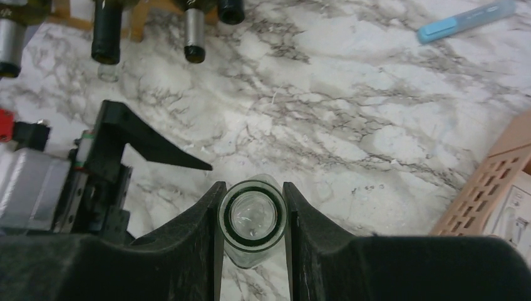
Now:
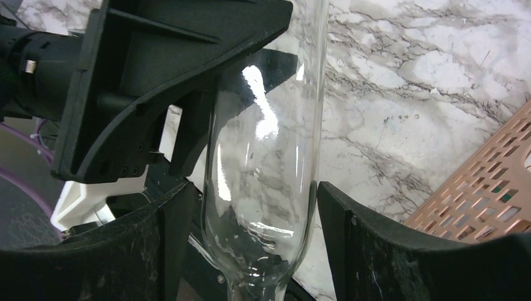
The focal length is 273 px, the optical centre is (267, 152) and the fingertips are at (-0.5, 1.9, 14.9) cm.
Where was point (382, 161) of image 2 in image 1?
[355, 232]
